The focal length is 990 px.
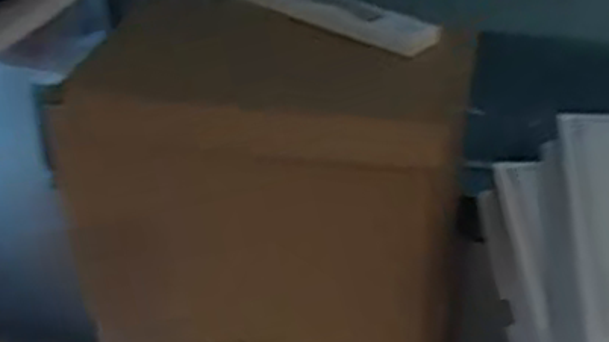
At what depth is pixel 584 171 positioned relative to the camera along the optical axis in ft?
2.12

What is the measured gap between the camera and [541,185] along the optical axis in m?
0.66

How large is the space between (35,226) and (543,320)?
48.2cm

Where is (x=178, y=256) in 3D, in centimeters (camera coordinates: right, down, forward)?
(-8.5, 5.7, 65.9)

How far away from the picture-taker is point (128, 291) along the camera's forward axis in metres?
0.68

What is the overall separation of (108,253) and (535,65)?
1.10 metres

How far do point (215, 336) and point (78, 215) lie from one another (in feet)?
0.42

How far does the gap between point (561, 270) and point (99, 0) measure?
379 mm

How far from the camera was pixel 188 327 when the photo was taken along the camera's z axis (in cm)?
68.2

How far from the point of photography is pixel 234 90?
72.7cm

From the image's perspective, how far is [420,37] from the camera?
64.1 cm

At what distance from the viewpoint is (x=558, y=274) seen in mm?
571

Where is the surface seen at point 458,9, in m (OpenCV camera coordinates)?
(0.348, -0.364, 2.282)

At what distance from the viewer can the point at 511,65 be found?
1.62m

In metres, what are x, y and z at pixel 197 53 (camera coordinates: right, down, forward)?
(-0.076, -0.083, 0.710)

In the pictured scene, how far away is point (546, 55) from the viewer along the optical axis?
1652 millimetres
